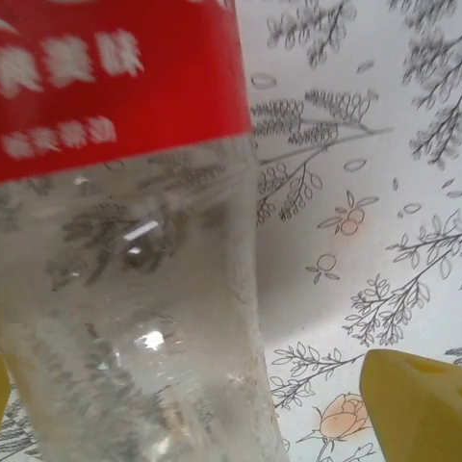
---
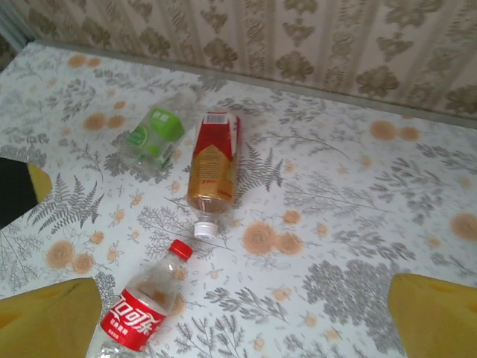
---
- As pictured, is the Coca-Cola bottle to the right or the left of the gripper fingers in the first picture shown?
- Left
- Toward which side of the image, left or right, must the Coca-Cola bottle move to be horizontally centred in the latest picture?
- Right
